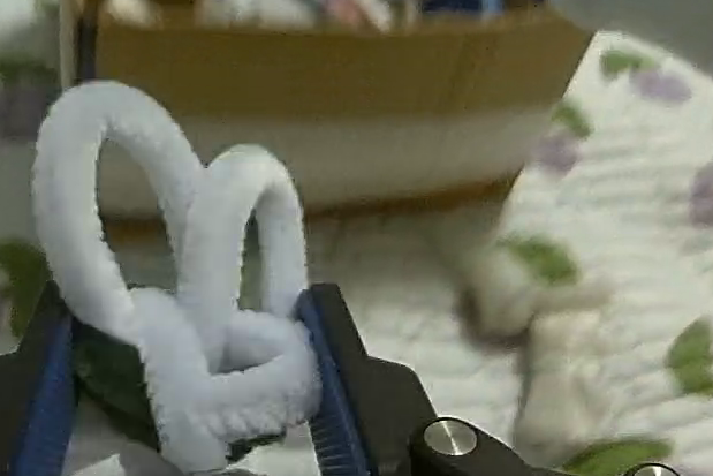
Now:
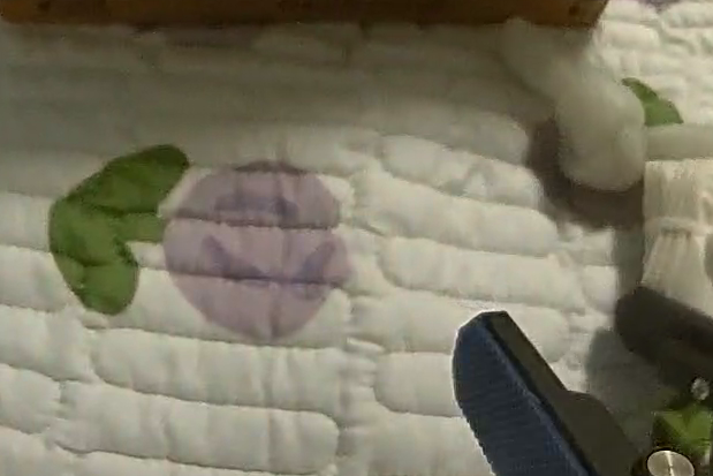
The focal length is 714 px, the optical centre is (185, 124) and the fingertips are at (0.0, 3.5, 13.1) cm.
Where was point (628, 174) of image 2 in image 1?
[521, 326]
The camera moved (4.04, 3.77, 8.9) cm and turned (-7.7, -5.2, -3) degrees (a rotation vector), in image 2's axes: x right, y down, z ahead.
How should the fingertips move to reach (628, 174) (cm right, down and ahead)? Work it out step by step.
In image 1: (521, 326)
Lens distortion: too large to triangulate
Depth by eye ≈ 17.1 cm
Right of the camera ≈ 12.4 cm
Down from the camera ≈ 1.4 cm
From the fingertips = (right, down, depth) - fingertips = (12.4, 1.4, 17.1) - (0.0, 3.5, 13.1) = (12.4, -2.1, 4.0) cm
Between the fingers? no
